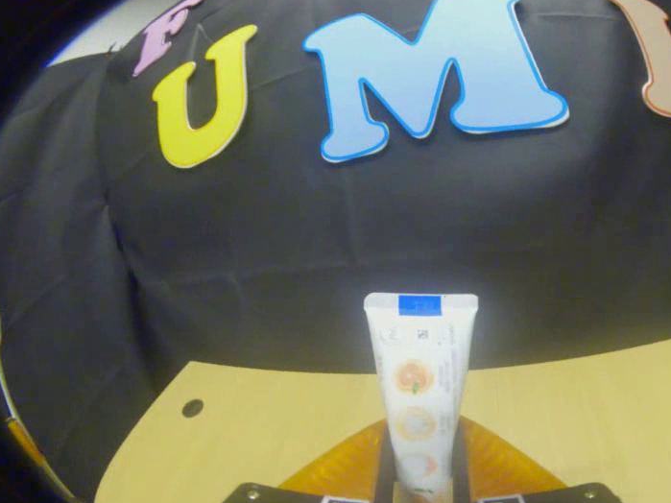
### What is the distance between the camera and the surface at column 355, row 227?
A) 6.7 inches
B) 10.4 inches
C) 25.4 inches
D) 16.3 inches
D) 16.3 inches

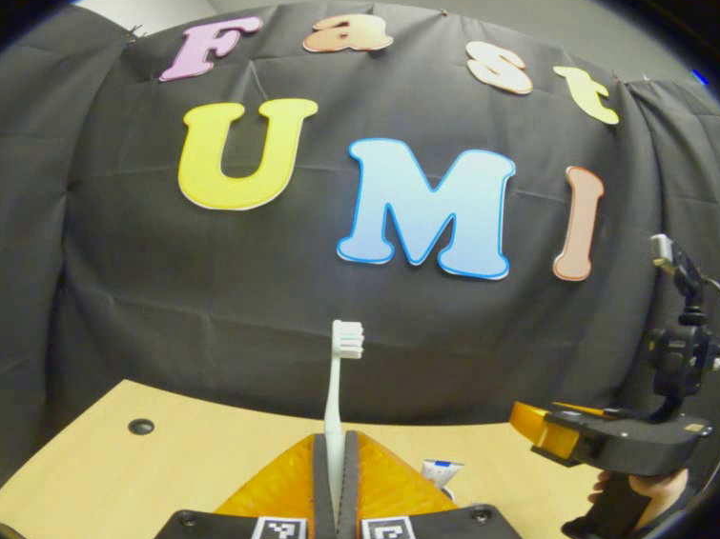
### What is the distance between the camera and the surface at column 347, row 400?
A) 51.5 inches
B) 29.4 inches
B) 29.4 inches

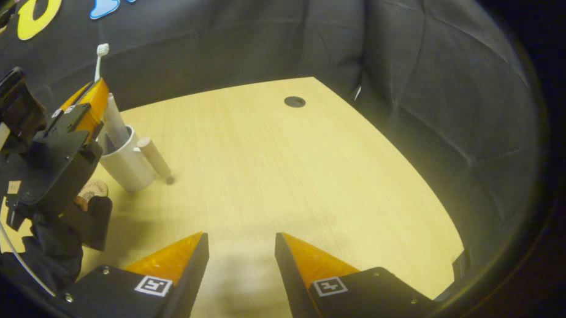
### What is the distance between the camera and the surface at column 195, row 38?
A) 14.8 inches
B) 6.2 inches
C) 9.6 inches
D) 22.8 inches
A) 14.8 inches

